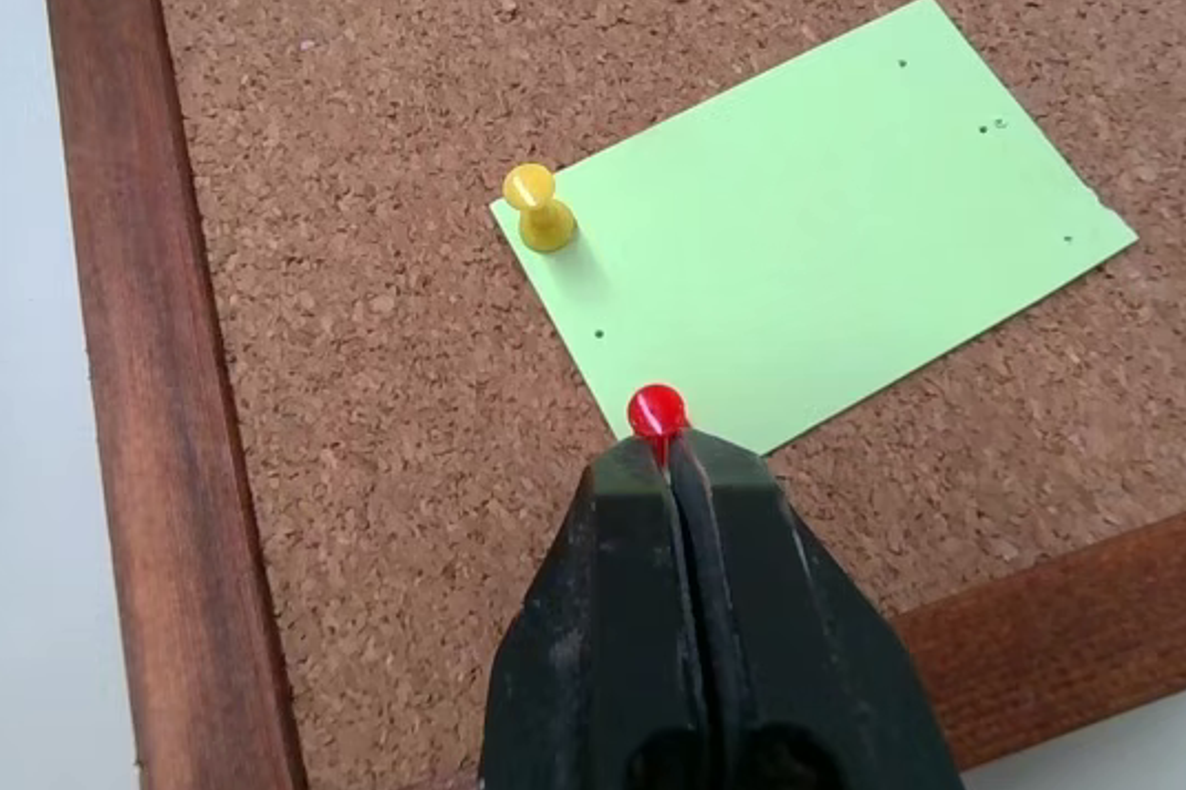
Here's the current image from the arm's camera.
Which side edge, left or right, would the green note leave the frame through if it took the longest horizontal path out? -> left
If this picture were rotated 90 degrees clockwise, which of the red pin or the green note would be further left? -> the red pin
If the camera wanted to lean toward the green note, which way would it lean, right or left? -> right
